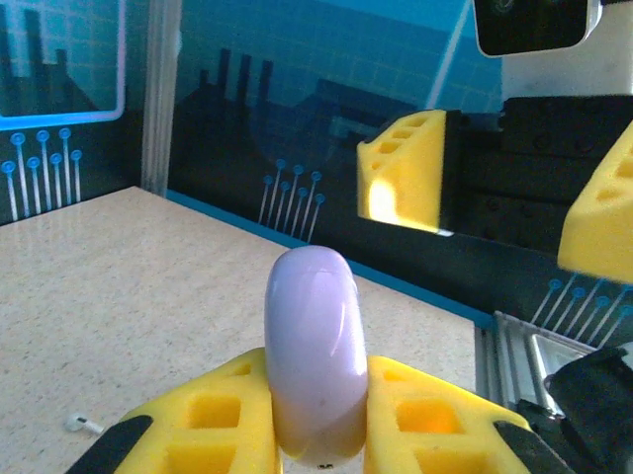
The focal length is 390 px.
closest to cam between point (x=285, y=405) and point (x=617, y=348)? Point (x=285, y=405)
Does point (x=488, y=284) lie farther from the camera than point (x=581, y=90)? Yes
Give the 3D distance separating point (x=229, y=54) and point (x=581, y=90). 65.2cm
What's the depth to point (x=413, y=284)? 71.7cm
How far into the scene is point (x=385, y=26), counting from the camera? 59.1cm
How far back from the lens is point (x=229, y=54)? 69.2cm
